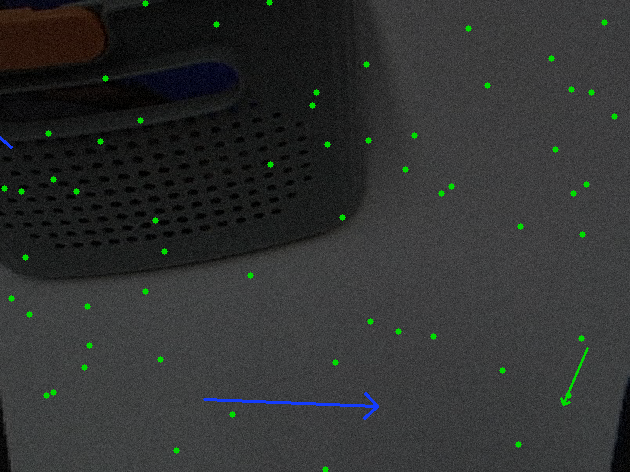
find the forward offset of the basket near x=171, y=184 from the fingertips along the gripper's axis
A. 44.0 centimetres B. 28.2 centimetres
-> B
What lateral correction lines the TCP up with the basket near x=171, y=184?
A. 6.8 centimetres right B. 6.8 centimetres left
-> B
